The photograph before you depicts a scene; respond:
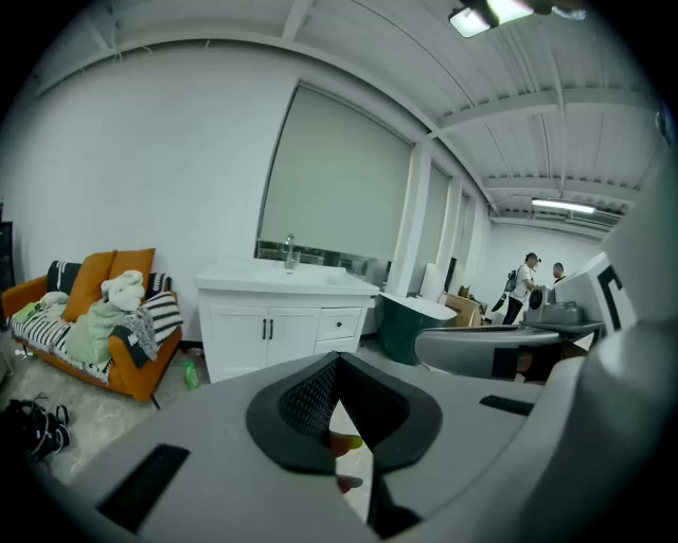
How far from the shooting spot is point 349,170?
4.814 feet

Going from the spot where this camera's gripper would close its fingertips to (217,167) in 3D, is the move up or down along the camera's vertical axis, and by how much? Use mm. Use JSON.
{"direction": "up", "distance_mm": 800}

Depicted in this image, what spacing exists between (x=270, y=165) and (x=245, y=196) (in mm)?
361

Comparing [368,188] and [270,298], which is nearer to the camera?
[270,298]

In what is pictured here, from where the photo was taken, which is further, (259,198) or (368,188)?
(368,188)

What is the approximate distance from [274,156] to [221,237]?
81.7cm

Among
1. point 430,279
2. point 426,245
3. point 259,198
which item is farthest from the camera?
point 430,279

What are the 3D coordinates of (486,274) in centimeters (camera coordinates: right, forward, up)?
(386.7, 327.0, -4.2)

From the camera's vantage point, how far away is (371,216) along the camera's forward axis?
5.614 feet

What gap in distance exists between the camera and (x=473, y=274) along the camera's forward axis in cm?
291.7

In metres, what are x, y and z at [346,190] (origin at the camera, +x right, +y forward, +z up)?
(0.091, 1.511, 0.833)

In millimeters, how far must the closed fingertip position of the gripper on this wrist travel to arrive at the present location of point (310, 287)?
725

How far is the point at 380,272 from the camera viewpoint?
2339 millimetres

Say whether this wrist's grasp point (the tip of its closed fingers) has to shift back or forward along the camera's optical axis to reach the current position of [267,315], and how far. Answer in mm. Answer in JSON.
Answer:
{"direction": "forward", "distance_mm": 674}

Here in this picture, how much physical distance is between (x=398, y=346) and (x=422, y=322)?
0.406m

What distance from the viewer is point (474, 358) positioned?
0.069 m

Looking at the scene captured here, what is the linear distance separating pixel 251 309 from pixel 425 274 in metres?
2.745

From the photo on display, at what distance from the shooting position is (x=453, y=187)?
223.3 cm

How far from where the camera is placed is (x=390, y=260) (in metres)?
1.992

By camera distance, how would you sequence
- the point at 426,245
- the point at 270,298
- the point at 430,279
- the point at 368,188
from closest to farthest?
the point at 270,298, the point at 368,188, the point at 426,245, the point at 430,279

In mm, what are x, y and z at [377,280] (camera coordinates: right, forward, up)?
(594, 2346, -120)

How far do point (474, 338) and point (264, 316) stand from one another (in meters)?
0.865

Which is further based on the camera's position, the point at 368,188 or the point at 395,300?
the point at 368,188

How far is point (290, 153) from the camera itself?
3.927 ft

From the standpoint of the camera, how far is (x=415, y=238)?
6.213ft

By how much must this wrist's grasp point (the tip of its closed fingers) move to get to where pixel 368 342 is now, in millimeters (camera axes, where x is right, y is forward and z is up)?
(346, 1658, -762)

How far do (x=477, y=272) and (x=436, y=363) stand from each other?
430.2cm
